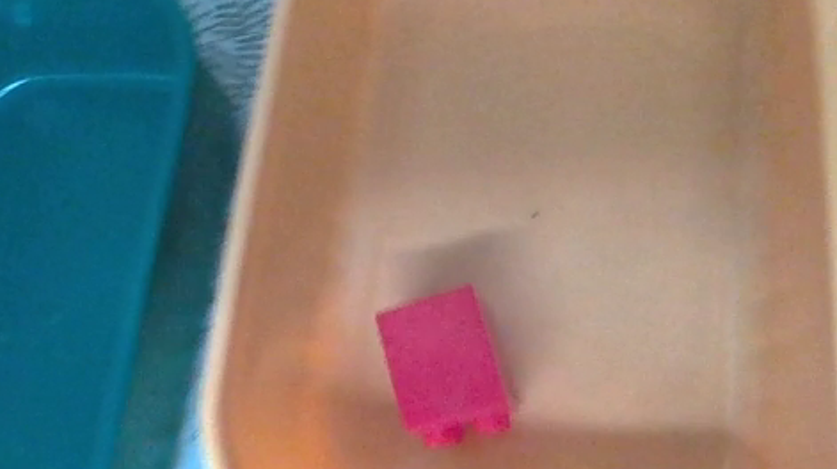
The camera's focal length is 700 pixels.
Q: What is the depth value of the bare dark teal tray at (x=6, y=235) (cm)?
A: 30
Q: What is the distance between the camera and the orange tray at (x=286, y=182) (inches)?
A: 9
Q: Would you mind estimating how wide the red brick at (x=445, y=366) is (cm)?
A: 3
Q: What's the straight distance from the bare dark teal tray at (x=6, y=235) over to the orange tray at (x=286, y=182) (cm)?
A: 16
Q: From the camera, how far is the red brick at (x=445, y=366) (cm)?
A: 21
